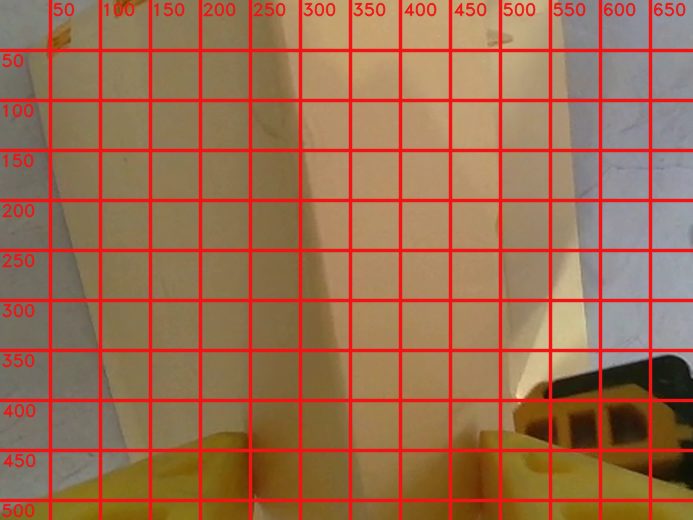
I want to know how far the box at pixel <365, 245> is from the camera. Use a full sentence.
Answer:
The depth of the box at pixel <365, 245> is 7.3 centimetres.
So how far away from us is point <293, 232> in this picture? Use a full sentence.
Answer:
The image puts point <293, 232> at a depth of 7.0 centimetres.
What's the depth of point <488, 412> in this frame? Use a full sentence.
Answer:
Point <488, 412> is at a depth of 8.9 centimetres.
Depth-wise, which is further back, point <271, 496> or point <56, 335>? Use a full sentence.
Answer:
Comparing point <56, 335> and point <271, 496>, the more distant object is point <56, 335>.
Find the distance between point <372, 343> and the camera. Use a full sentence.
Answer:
Measured from the camera, point <372, 343> is 7.5 centimetres away.
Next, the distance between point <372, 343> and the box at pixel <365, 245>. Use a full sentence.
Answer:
A string stretched from point <372, 343> to the box at pixel <365, 245> would measure 1.2 centimetres.
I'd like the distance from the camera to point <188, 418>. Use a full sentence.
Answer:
From the lens, point <188, 418> is about 11.4 centimetres away.
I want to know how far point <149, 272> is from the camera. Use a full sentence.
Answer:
The estimated depth of point <149, 272> from the camera is 11.1 centimetres.
